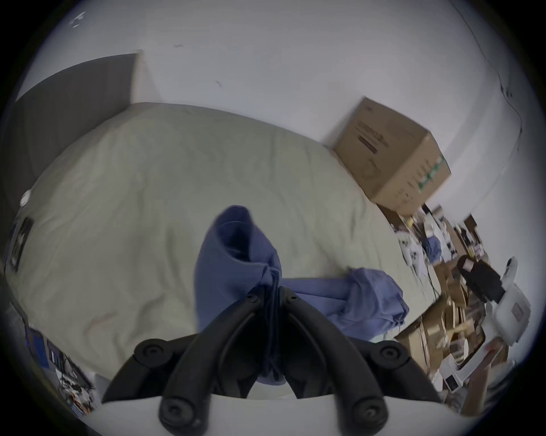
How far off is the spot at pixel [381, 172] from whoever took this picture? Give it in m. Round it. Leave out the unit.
0.70

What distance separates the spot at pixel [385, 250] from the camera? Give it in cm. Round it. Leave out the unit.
51

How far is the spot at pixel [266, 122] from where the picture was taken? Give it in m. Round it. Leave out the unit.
0.95

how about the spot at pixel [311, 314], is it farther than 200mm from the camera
no

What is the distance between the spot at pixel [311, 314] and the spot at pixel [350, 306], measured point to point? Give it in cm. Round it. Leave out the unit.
29

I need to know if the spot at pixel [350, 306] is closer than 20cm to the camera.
no

